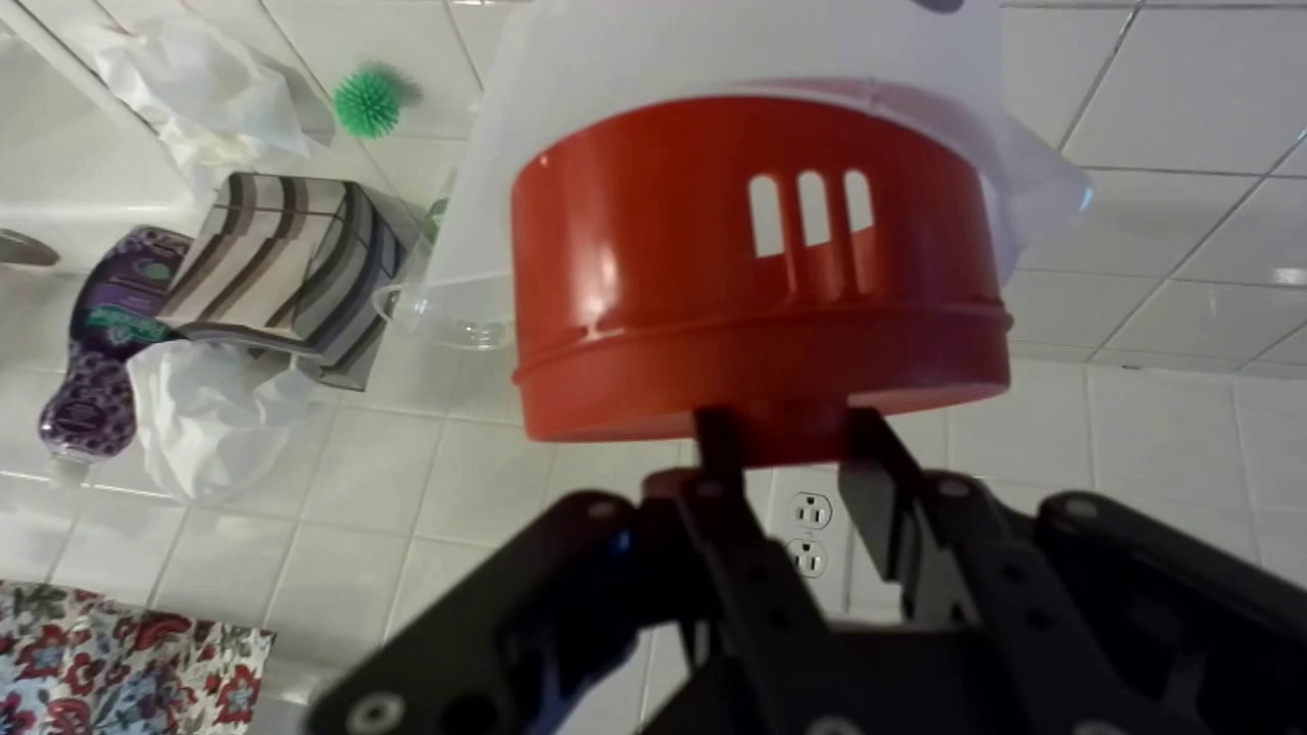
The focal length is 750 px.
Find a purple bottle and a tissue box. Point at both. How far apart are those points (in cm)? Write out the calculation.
Purple bottle: pixel (88, 414), depth ≈ 63.8 cm
Tissue box: pixel (297, 251), depth ≈ 54.9 cm
Difference in the image plane ≈ 25.4 cm
Depth difference = 63.8 − 54.9 = 8.9 cm
Total distance = √(difference in the image plane² + depth difference²) = √(25.4² + 8.9²) = 26.9 cm
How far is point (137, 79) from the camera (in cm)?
43.9
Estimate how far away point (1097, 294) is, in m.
0.549
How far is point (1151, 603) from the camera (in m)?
0.111
